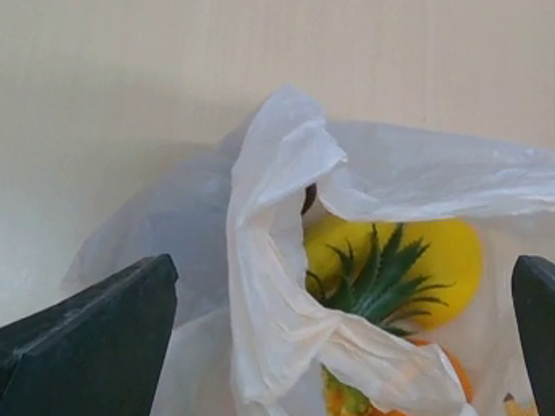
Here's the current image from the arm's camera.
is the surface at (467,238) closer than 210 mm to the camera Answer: No
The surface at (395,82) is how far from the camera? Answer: 528 mm
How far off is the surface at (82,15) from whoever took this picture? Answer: 452 mm
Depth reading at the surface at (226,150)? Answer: 465 mm
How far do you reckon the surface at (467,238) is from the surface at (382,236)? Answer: 73 mm
